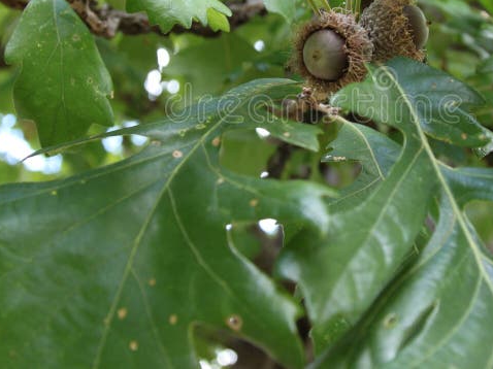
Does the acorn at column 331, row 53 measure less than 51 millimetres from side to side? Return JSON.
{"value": true}
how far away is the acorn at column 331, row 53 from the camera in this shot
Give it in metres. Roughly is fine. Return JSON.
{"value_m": 0.36}
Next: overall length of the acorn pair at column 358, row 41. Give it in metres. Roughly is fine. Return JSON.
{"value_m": 0.05}
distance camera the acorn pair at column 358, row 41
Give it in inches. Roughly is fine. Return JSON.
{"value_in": 14}
